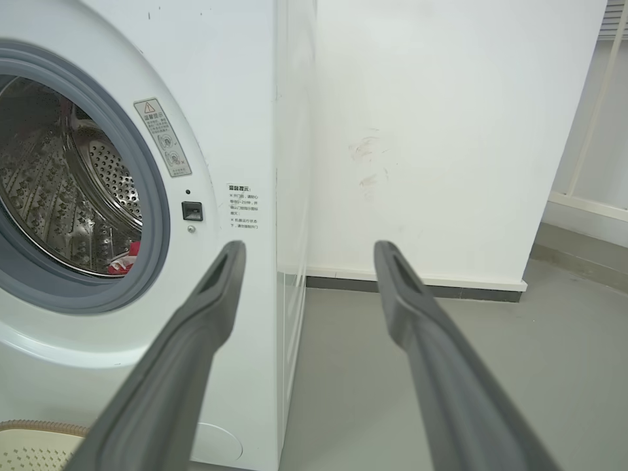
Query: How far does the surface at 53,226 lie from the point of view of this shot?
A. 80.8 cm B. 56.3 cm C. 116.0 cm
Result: B
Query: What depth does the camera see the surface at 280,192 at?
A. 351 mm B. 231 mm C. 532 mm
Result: A
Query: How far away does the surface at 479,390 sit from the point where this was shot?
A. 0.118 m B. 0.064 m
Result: B
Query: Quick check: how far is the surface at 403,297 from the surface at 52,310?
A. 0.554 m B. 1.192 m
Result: A
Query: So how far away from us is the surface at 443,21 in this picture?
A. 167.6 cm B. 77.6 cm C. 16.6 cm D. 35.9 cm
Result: B
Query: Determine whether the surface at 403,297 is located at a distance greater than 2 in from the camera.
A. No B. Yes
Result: B
